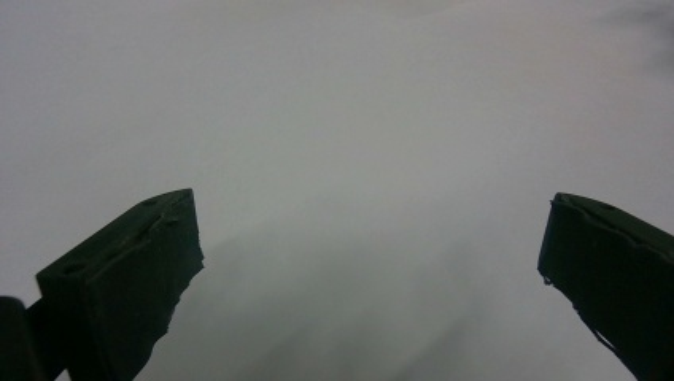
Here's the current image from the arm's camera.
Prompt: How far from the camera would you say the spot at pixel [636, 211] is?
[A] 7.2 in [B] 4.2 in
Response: A

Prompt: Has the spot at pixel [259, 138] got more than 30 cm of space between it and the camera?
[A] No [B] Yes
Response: A

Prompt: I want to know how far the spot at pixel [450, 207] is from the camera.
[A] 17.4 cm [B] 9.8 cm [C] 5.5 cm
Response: A

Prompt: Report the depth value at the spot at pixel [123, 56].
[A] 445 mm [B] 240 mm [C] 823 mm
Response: B

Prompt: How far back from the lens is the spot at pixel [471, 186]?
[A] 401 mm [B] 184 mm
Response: B

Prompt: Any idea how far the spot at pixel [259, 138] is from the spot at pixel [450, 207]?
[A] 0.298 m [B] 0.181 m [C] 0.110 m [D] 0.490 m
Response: C

